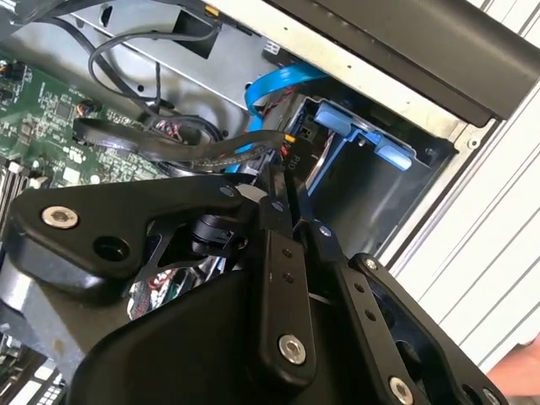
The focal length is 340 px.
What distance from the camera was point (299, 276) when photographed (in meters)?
0.088

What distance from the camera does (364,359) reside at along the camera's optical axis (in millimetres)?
71

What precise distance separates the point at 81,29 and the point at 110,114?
0.222 feet

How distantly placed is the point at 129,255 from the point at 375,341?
2.29 inches

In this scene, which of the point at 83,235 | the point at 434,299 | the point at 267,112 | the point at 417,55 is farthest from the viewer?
the point at 434,299

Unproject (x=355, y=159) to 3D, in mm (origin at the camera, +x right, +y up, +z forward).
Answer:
(67, 32, 258)

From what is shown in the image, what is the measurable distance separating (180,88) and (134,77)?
41 mm

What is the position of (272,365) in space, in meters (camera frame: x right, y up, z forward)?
(0.001, -0.030, 0.061)

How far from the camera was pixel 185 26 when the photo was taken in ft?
0.628

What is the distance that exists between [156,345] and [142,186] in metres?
0.047

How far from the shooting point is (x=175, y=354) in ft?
0.202

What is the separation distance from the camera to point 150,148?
0.496 ft

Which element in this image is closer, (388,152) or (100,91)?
(388,152)

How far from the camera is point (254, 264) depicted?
3.63 inches

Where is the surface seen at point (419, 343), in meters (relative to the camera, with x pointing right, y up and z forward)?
(0.043, -0.040, 0.094)

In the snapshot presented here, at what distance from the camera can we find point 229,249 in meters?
0.111

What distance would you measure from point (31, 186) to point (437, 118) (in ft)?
1.037

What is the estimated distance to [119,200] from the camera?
3.31 inches

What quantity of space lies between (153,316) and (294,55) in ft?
0.353

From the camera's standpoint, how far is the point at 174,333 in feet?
0.215

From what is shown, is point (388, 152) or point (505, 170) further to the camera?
point (505, 170)

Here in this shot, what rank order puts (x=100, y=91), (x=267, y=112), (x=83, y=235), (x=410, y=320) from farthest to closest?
1. (x=100, y=91)
2. (x=267, y=112)
3. (x=410, y=320)
4. (x=83, y=235)

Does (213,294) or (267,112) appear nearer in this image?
(213,294)
